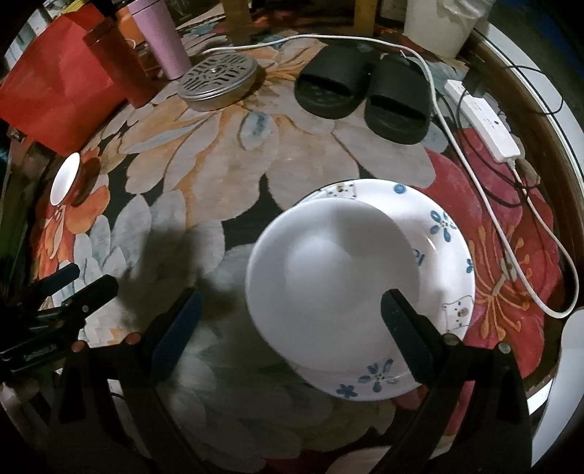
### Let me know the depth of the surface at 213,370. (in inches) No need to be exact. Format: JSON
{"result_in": 8}

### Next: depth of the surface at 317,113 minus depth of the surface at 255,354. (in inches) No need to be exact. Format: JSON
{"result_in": 3}

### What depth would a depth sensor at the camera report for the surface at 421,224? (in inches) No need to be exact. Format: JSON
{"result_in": 7}

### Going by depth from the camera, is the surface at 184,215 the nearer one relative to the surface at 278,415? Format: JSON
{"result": false}

